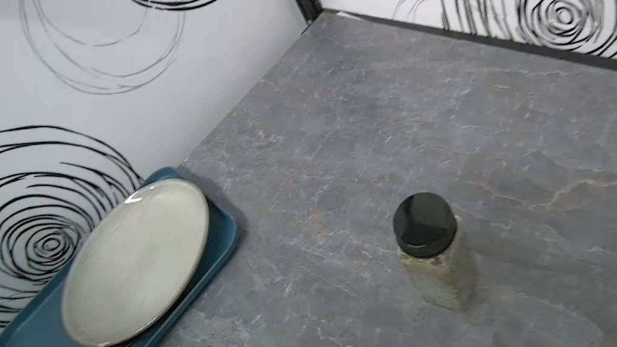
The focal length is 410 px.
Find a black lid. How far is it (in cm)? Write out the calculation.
Position in the image: (422, 221)
Edge pixels: (414, 194), (434, 255)
Apparent size = sqrt((434 - 414)^2 + (255 - 194)^2) = 64 px
Real size ≈ 4.2 cm
Depth = focal length * real size / apparent size = 410 * 4.2 / 64 = 26.9 cm
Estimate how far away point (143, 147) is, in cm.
62.3
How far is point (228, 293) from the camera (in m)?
0.440
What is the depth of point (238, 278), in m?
0.445
